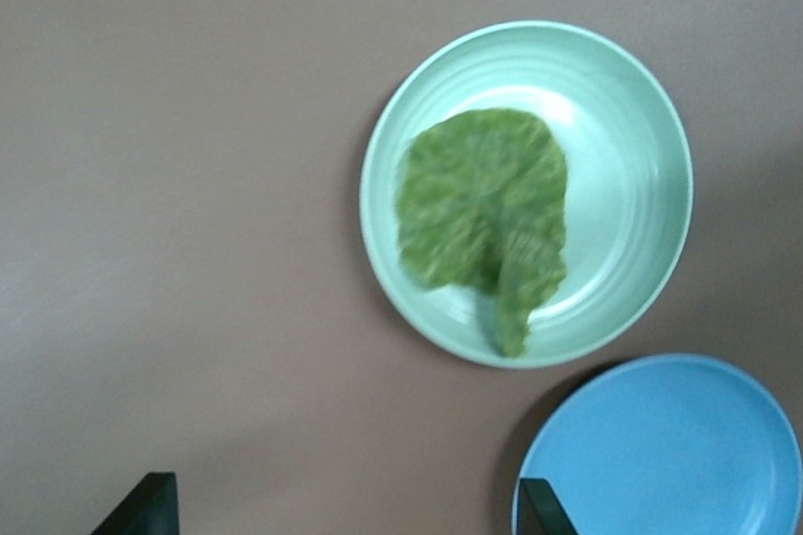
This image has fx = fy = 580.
Query: Please check if the mint green plate at [610, 115]'s width goes beyond 0.28 meters. True or false?
Result: False
Query: Please determine how far apart the blue plate at [669, 459] and the mint green plate at [610, 115] are. A rough figure will do.
Result: 0.23 meters
Query: Let me know the depth of the crinkled green lettuce at [480, 201]. A rough figure will do.
Result: 0.34 meters
